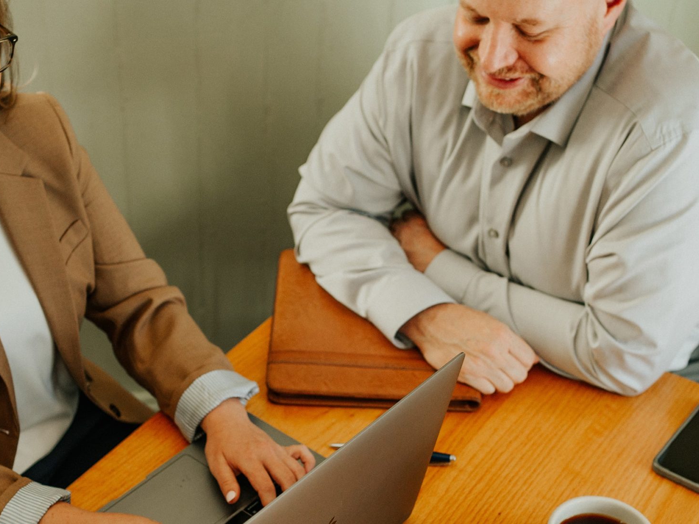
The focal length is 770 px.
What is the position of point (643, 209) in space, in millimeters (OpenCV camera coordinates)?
(428, -77, 1179)

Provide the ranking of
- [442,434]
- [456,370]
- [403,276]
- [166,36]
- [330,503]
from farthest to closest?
[166,36] > [403,276] > [442,434] > [456,370] > [330,503]

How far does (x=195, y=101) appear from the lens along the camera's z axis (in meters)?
1.72

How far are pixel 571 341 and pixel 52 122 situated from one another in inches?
35.0

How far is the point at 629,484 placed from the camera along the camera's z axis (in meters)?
1.02

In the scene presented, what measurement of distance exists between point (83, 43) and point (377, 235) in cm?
73

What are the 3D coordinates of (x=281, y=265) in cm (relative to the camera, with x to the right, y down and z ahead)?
(-13, 1, 142)

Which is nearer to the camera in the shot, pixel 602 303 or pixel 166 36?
pixel 602 303

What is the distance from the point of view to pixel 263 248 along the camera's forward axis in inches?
79.3

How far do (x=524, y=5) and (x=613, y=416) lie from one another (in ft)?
2.01

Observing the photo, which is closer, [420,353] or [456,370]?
[456,370]

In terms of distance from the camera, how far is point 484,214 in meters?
1.39

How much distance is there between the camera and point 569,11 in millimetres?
1174

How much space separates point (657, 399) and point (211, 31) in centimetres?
112

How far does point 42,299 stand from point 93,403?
0.28 metres

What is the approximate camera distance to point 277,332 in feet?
3.96

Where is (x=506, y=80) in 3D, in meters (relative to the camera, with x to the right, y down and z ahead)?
(0.25, -0.29, 1.26)

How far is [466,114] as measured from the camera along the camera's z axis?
1.40 meters

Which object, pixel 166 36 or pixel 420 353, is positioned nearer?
pixel 420 353

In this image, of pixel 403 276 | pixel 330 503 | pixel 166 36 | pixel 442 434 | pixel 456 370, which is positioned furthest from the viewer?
pixel 166 36

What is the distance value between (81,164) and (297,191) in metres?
0.44

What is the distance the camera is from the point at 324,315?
128 cm

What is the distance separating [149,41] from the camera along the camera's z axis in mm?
1607
